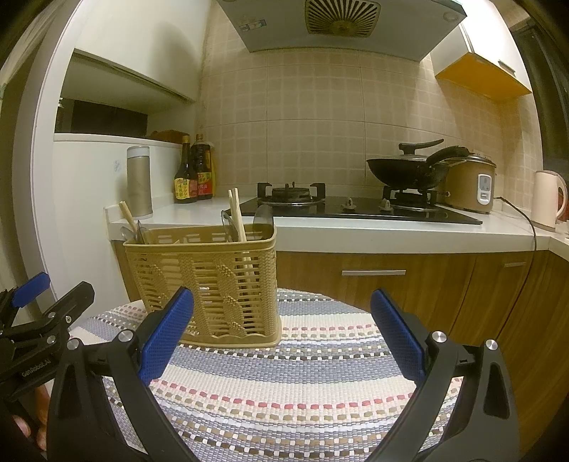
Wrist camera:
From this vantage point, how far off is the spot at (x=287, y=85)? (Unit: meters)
approx. 0.863 meters
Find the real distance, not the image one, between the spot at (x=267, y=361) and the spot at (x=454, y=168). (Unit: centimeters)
approx. 98.5 centimeters
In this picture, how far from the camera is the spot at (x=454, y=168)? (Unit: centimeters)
approx. 70.2 centimeters
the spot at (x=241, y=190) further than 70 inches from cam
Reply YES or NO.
NO
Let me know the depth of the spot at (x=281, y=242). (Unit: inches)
approx. 16.7 inches
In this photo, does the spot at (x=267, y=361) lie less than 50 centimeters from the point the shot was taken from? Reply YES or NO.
YES
